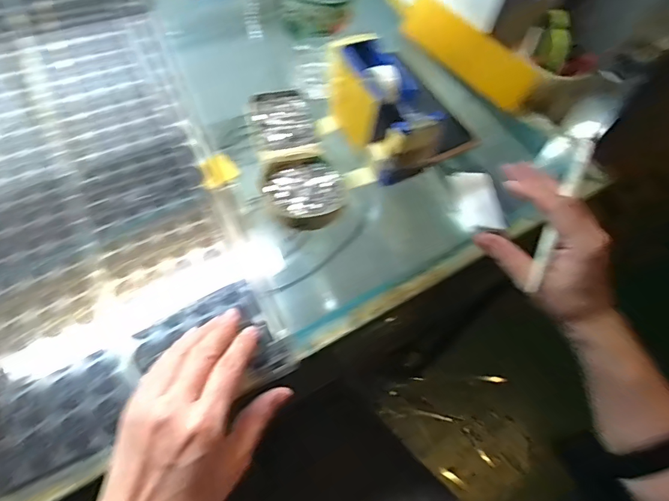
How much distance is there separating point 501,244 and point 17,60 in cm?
55.1

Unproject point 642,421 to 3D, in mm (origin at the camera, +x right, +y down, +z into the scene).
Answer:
(255, 142, 368)

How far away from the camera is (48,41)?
51.2 cm

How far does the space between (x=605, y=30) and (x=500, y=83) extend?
23.3 cm

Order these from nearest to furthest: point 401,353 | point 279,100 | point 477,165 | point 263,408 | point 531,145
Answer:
point 263,408 → point 279,100 → point 531,145 → point 477,165 → point 401,353

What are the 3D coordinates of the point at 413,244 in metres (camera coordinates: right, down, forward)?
(0.143, -0.011, 0.808)

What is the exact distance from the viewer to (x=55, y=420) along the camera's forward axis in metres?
0.306

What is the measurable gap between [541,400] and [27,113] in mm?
1183

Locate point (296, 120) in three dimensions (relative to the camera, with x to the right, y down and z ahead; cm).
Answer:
(-4.0, -13.6, 46.3)

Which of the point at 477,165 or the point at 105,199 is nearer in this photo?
the point at 105,199

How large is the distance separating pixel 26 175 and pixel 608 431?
22.84 inches

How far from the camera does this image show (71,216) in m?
0.390

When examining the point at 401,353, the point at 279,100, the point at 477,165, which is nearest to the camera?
the point at 279,100

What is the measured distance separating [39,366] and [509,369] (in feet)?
3.440

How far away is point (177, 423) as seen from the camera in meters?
0.250

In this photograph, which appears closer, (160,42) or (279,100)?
(279,100)

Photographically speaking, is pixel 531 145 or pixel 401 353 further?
pixel 401 353

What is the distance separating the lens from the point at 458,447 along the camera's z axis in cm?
109.3

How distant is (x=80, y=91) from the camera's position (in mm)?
477

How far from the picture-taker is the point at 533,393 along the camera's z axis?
1.104m

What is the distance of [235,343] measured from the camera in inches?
11.72

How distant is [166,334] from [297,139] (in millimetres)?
233

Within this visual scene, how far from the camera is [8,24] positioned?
506 millimetres
